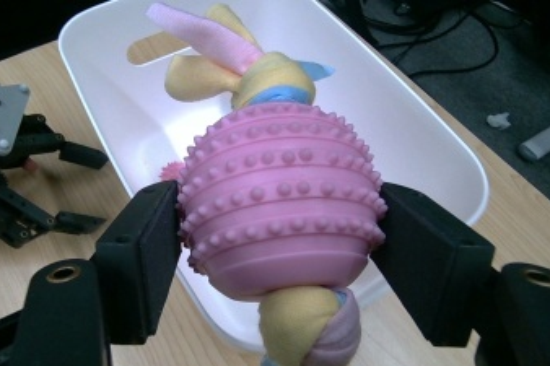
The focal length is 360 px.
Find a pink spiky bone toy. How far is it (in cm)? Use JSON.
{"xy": [283, 205], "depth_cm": 7.7}
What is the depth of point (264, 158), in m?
0.08
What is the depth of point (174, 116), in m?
0.37
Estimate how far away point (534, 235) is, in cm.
35.0
